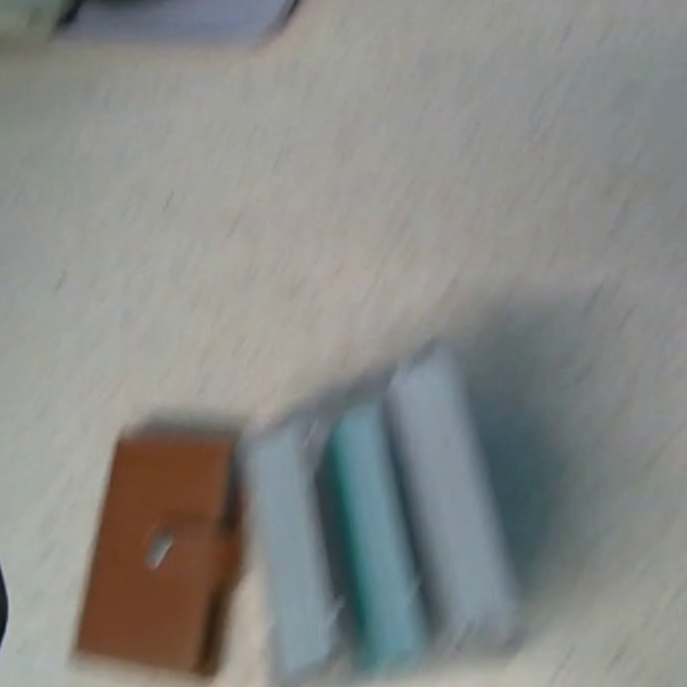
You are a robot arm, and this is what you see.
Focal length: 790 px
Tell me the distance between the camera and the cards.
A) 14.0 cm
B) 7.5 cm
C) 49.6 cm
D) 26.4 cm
D) 26.4 cm
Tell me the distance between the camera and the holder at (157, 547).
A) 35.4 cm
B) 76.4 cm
A) 35.4 cm
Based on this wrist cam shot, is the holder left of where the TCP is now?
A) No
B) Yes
B) Yes
